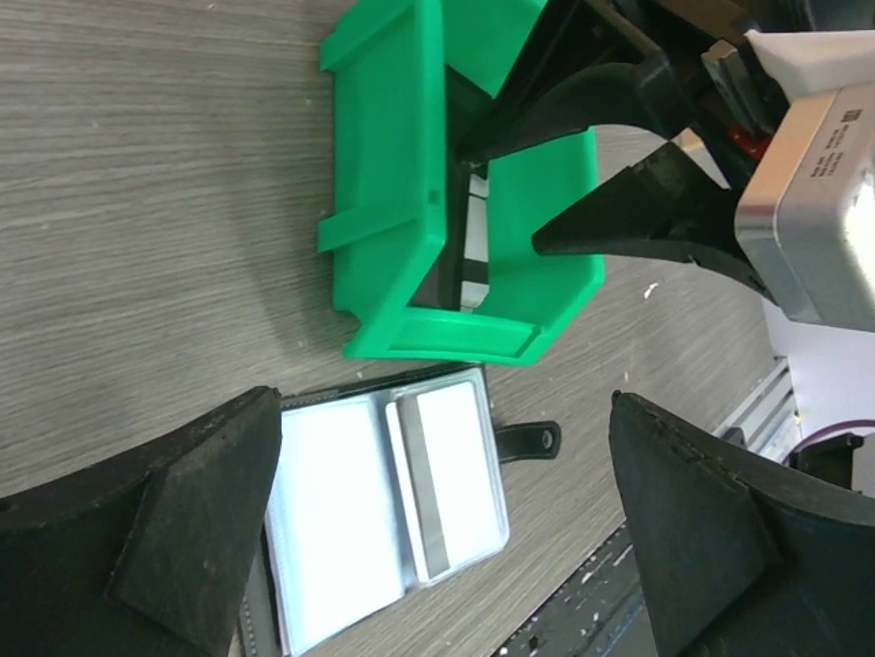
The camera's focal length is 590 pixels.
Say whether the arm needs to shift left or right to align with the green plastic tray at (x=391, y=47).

Left

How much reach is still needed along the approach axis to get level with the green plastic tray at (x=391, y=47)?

6.7 in

